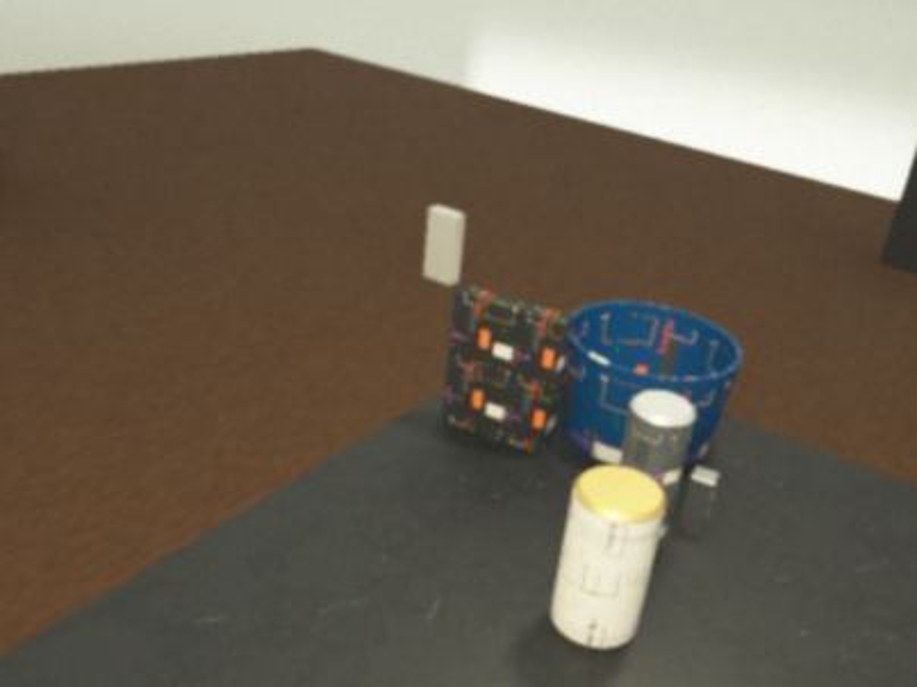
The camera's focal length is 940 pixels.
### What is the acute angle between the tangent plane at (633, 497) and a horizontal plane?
~0 degrees

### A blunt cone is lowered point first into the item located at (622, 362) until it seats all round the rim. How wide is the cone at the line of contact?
~168 mm

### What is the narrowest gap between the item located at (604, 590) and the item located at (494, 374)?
~198 mm

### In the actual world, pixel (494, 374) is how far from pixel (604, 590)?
~299 mm

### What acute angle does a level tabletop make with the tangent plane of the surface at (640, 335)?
~85 degrees

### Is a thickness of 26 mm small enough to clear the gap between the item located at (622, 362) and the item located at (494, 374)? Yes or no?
No

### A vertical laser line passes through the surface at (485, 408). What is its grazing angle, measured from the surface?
~0 degrees

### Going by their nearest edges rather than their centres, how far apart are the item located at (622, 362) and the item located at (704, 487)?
~68 mm

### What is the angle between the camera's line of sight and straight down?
~64 degrees

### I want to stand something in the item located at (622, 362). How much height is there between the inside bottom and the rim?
~101 mm

